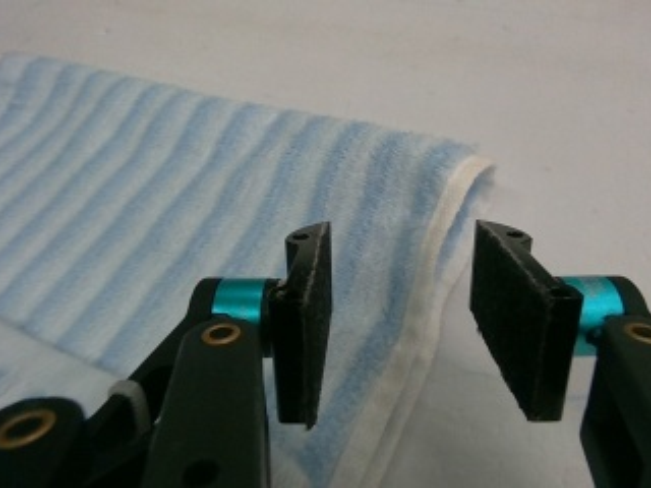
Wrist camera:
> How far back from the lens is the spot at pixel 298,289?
7.6cm
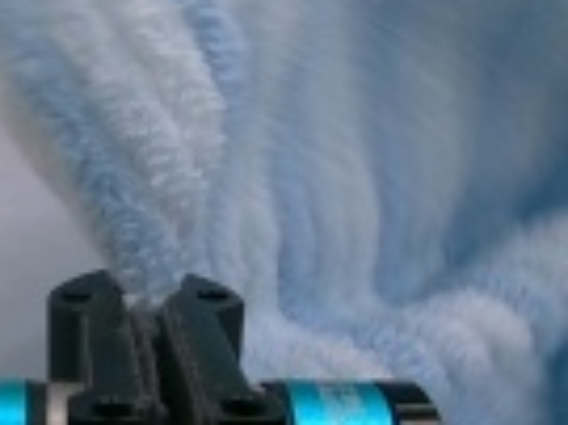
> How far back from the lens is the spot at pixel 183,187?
12.4cm
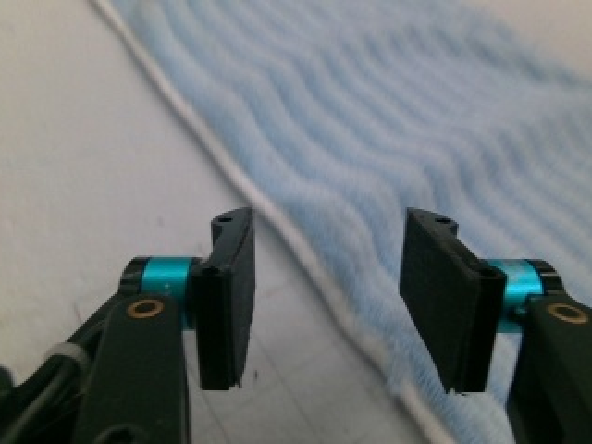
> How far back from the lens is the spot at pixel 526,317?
7.0cm
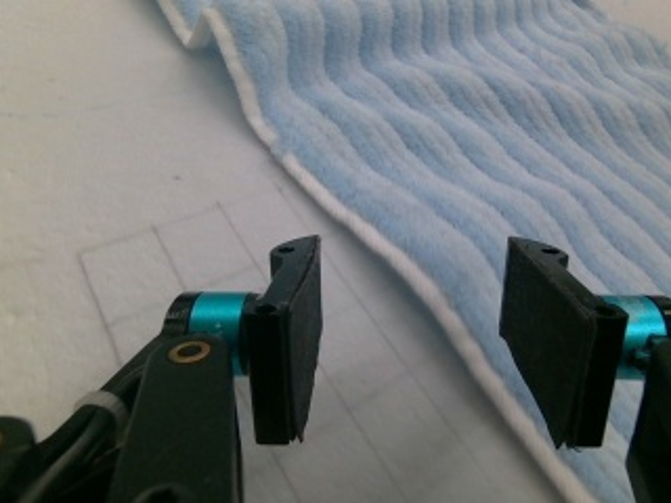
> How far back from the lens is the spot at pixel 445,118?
18.2cm
